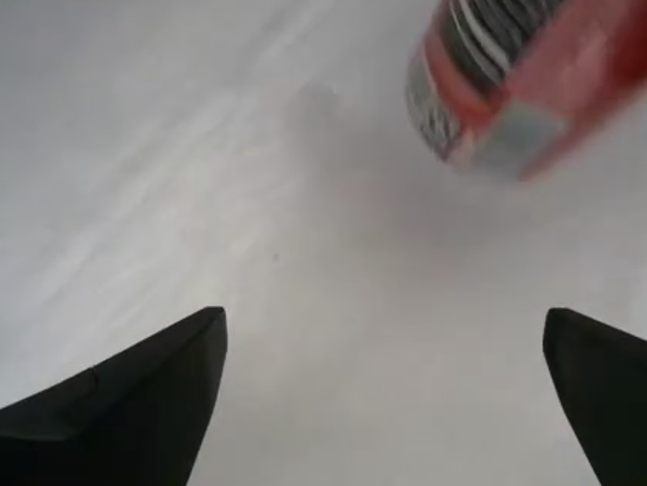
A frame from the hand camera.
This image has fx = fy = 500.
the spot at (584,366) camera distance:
3.5 in
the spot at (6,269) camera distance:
7.8 in
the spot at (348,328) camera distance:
8.8 in
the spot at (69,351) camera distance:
7.8 in
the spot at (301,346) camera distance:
8.5 in
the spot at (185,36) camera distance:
9.4 in
